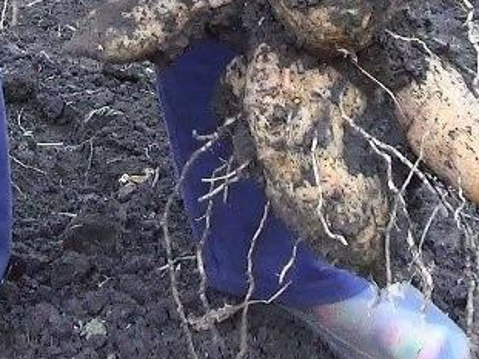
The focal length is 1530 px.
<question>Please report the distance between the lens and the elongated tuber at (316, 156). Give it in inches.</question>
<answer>Maybe 42.3 in.</answer>
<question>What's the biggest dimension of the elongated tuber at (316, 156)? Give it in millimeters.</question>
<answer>I make the elongated tuber at (316, 156) about 176 mm.</answer>
